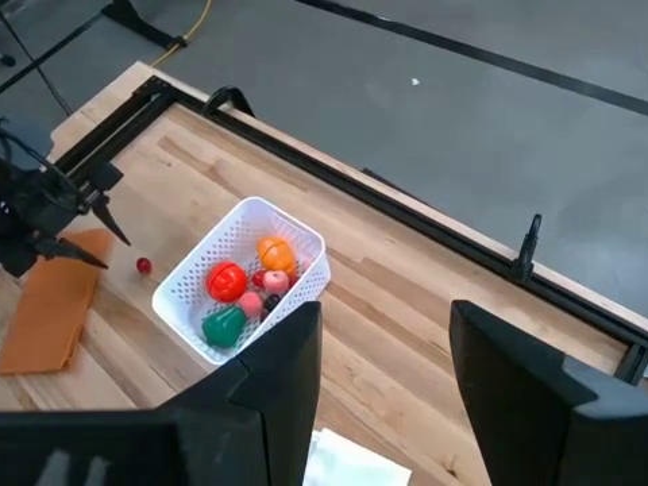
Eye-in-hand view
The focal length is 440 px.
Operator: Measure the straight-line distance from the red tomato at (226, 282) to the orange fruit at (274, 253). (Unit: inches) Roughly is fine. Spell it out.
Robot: three inches
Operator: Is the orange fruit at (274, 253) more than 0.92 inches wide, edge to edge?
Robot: yes
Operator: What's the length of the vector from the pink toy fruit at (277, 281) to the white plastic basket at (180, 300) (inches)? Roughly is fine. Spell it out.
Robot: five inches
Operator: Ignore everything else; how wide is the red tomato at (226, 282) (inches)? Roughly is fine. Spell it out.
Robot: two inches
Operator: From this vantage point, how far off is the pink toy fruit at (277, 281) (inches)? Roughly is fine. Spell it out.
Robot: twenty-three inches
